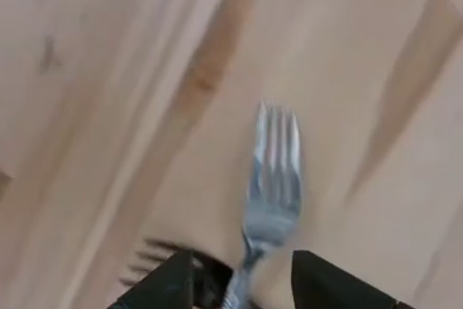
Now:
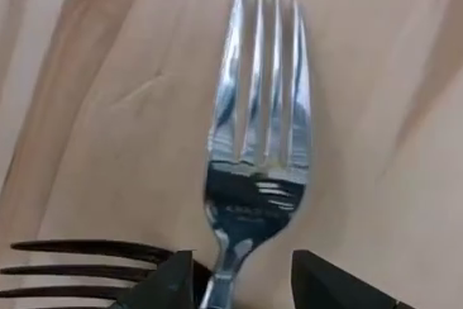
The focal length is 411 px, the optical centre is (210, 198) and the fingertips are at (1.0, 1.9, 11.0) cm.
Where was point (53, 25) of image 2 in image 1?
[159, 120]
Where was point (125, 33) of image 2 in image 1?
[198, 125]
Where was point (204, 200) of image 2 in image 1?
[239, 221]
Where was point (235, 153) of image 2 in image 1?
[261, 196]
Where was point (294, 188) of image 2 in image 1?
[291, 218]
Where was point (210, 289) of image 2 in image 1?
[235, 279]
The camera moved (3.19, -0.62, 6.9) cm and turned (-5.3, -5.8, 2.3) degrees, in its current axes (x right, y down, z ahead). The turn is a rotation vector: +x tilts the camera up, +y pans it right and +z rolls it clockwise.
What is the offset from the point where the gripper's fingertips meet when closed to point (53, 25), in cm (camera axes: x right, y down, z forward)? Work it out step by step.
Same point in image 1: (159, 120)
Lens distortion: small
Without the rotation = (159, 120) rotated by (5.3, 5.8, -2.3) degrees = (196, 82)
Shift in x = 196 - 53 = 143 px
Pixels from centre = 196 - 210 = -14 px
Depth = (focal length * move right - pixels from centre * move ahead) / shift = (411 * 3.19 - (-14) * 6.9) / 143 = (1311.09 - (-96.6)) / 143 = 1407.69 / 143 = 9.8 cm
Right of the camera = (x - centre x) * depth / focal length = (53 - 210) * 9.8 / 411 = -3.7 cm
Down from the camera = (y - centre y) * depth / focal length = (25 - 198) * 9.8 / 411 = -4.1 cm
From the fingertips = (right, down, depth) - fingertips = (-3.7, -4.1, 9.8) - (1.0, 1.9, 11.0) = (-4.7, -6.0, -1.2) cm
Is that point where the fingertips would close? no
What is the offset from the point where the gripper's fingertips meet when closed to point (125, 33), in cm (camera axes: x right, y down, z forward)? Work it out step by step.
Same point in image 1: (198, 125)
Lens distortion: small
Without the rotation = (198, 125) rotated by (5.3, 5.8, -2.3) degrees = (236, 85)
Shift in x = 236 - 125 = 111 px
Pixels from centre = 236 - 210 = 26 px
Depth = (focal length * move right - pixels from centre * move ahead) / shift = (411 * 3.19 - 26 * 6.9) / 111 = (1311.09 - 179.4) / 111 = 1131.69 / 111 = 10.2 cm
Right of the camera = (x - centre x) * depth / focal length = (125 - 210) * 10.2 / 411 = -2.1 cm
Down from the camera = (y - centre y) * depth / focal length = (33 - 198) * 10.2 / 411 = -4.1 cm
From the fingertips = (right, down, depth) - fingertips = (-2.1, -4.1, 10.2) - (1.0, 1.9, 11.0) = (-3.1, -6.0, -0.8) cm
Is that point where the fingertips would close? no
